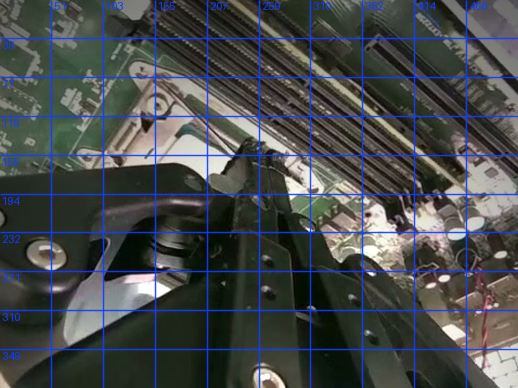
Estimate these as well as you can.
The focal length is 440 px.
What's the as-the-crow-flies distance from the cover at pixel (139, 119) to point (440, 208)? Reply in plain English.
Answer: The Euclidean distance from the cover at pixel (139, 119) to point (440, 208) measures 13.2 centimeters.
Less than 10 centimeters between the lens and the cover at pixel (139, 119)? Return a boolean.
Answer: False
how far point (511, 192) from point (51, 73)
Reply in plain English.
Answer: From point (511, 192) to point (51, 73) it is 20.8 centimeters.
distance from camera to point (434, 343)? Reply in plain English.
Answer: Point (434, 343) appears at a camera distance of 10.0 centimeters.
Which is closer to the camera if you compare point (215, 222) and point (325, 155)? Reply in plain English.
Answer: Comparing point (215, 222) and point (325, 155), the smaller distance from the camera belongs to point (215, 222).
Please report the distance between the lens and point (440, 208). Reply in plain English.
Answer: Looking through the camera, point (440, 208) is about 18.8 centimeters away.
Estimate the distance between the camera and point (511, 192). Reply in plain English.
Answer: By my estimate, point (511, 192) is 20.4 centimeters from the camera.
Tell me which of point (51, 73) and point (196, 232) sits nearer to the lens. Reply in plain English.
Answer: Of point (196, 232) and point (51, 73), the one nearer the lens is point (196, 232).
